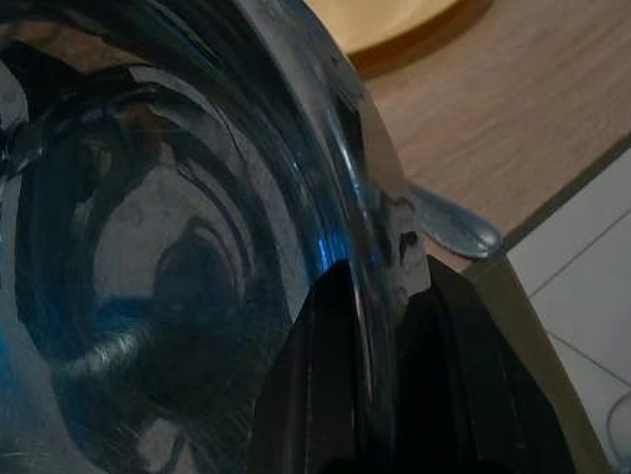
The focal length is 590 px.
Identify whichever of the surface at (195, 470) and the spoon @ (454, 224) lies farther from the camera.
the spoon @ (454, 224)
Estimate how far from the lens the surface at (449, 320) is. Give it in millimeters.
~76 mm
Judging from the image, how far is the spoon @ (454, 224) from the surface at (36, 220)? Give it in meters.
~0.143 m
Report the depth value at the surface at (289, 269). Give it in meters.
~0.112 m
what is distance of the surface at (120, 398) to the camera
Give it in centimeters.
~14.3 cm
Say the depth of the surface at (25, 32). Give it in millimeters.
~128 mm
